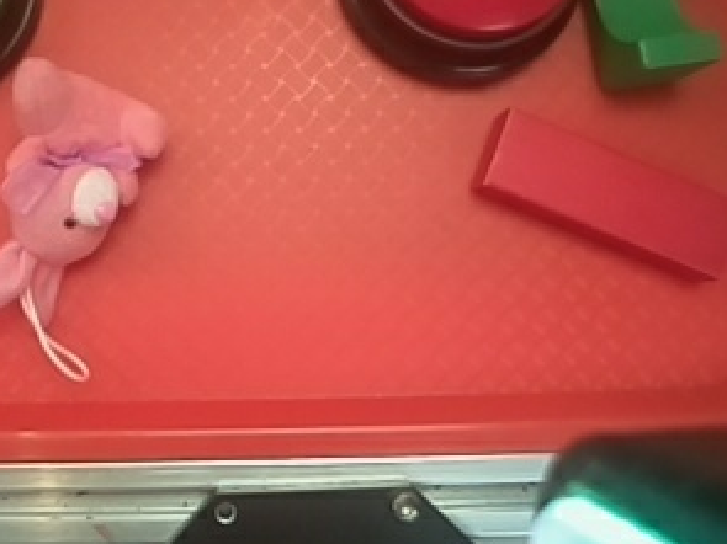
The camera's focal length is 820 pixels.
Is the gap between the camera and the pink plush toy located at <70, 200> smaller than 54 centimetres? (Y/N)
Y.
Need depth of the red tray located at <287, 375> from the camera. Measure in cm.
28.5
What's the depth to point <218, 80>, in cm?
28.6
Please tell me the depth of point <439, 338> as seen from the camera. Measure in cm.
29.4
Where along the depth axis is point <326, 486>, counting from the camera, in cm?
27.6
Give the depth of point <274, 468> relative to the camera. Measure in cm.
27.7
